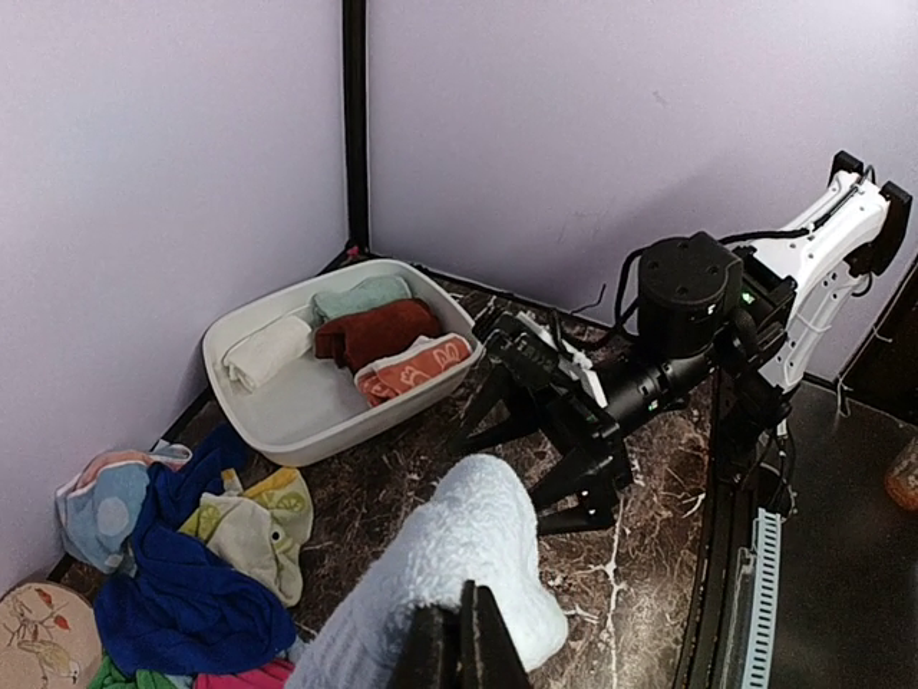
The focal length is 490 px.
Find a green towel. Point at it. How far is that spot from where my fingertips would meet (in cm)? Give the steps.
Where the fingertips would meet: at (458, 606), depth ≈ 9.2 cm
Green towel: at (380, 290), depth ≈ 76.2 cm
Ahead = object depth - fingertip depth = 76.2 - 9.2 = 67.0 cm
Right of the fingertips ≈ -10.5 cm
Down from the fingertips ≈ -14.0 cm
Straight-line distance = √(ahead² + right² + down²) = √(67.0² + (-10.5)² + (-14.0)²) = 69.2 cm
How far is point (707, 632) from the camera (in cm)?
45.0
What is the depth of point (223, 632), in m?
0.408
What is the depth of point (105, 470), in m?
0.468
